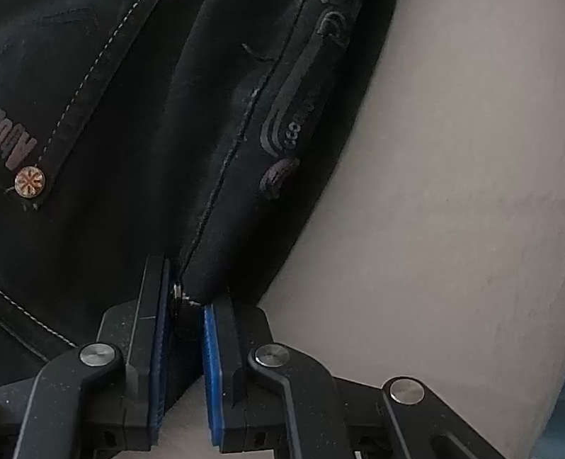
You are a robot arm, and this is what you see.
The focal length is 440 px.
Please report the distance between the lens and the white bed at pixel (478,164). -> 13.5 cm from the camera.
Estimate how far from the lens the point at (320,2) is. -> Maybe 14.1 cm.
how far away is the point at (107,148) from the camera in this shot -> About 13.7 cm.
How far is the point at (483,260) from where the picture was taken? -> I'd say 12.9 cm.
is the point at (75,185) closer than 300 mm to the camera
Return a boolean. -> True
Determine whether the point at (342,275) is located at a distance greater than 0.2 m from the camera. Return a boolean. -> False
